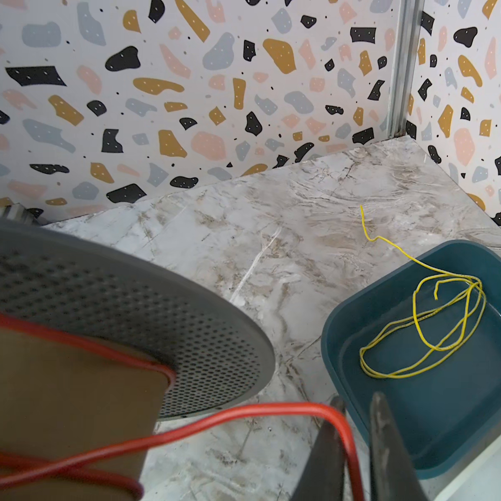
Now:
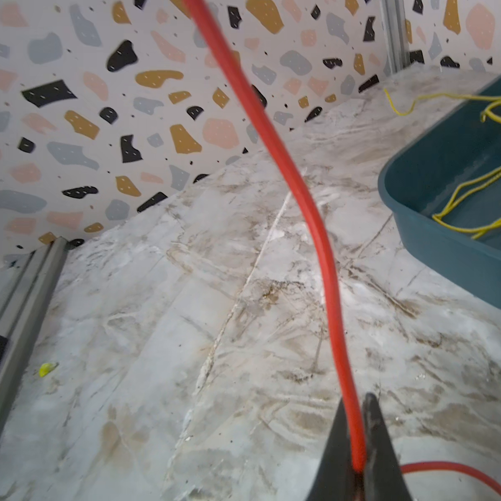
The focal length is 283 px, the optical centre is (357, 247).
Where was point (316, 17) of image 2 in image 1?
[328, 69]
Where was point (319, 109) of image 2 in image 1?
[311, 145]
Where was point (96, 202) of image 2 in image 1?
[64, 180]
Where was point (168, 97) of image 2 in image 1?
[163, 104]
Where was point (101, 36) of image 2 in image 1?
[106, 37]
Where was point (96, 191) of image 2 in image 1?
[67, 170]
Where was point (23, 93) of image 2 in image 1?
[8, 69]
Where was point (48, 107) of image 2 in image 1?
[32, 87]
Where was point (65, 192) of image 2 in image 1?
[32, 165]
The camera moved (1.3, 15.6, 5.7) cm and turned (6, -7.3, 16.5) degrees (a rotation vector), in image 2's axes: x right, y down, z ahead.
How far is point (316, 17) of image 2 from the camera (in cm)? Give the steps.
Same point in image 1: (328, 69)
Lens distortion: small, but non-square pixels can throw off triangulation
Estimated depth ≈ 52.8 cm
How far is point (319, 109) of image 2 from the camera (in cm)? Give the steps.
Same point in image 1: (311, 145)
Lens distortion: small, but non-square pixels can throw off triangulation
Estimated depth ≈ 61.0 cm
